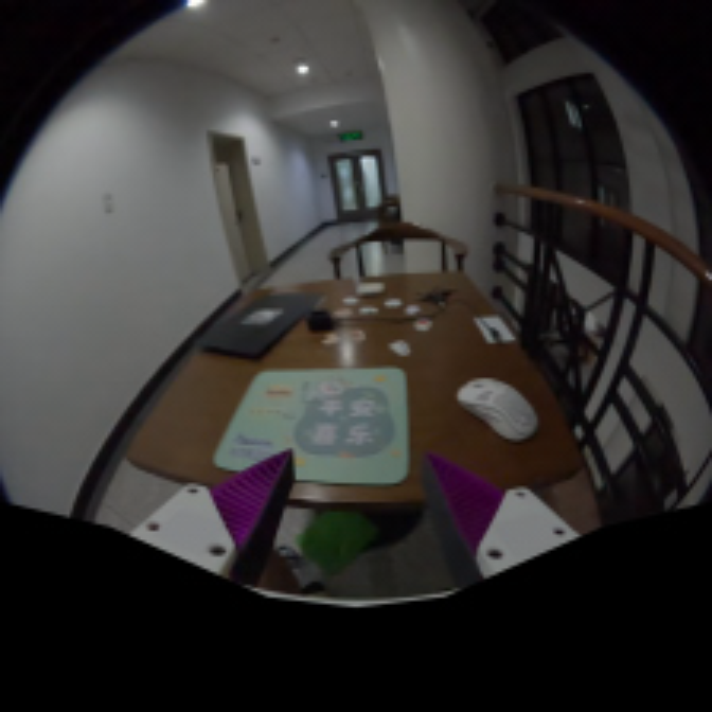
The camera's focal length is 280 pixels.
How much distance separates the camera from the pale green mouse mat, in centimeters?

About 38.3 centimetres.

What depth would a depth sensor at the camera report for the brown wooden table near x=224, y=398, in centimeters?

Roughly 44.6 centimetres.

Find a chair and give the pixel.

x=395, y=233

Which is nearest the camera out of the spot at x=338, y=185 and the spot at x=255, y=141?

It looks like the spot at x=255, y=141 is nearer.

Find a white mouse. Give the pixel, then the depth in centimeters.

x=497, y=405, 31.5 centimetres

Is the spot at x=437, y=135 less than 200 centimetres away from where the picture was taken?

yes

